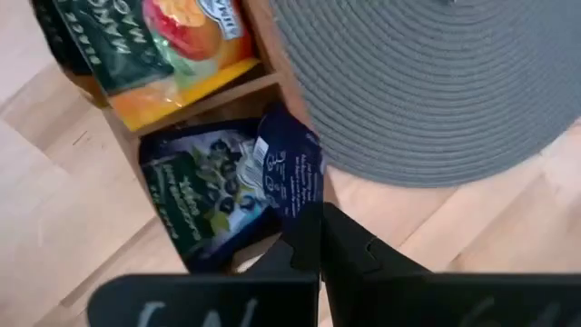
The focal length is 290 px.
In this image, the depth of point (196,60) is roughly 11.0 centimetres.
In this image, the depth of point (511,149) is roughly 22.8 centimetres.
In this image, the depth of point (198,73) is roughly 11.1 centimetres.
